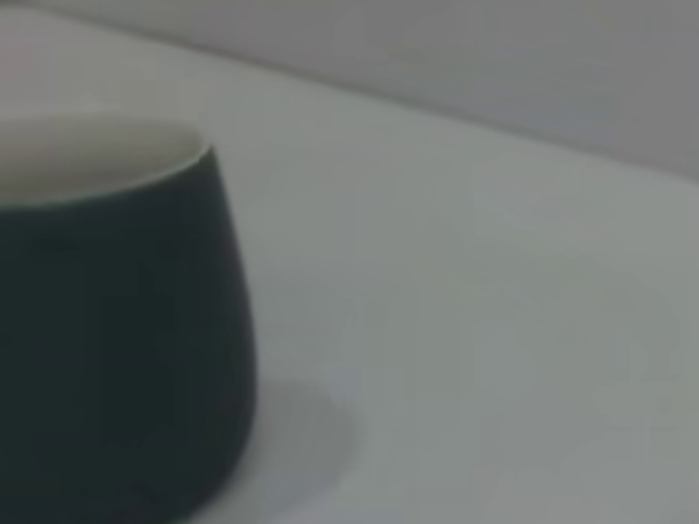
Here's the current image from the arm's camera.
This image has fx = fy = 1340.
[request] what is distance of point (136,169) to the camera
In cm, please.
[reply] around 35.9 cm
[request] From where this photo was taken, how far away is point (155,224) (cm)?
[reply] around 30.7 cm
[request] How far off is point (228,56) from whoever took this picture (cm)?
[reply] around 80.3 cm
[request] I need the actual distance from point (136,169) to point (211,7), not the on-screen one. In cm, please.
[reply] around 45.9 cm
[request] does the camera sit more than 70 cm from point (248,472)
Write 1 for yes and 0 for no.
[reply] 0
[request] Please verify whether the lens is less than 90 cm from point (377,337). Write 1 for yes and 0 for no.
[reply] 1
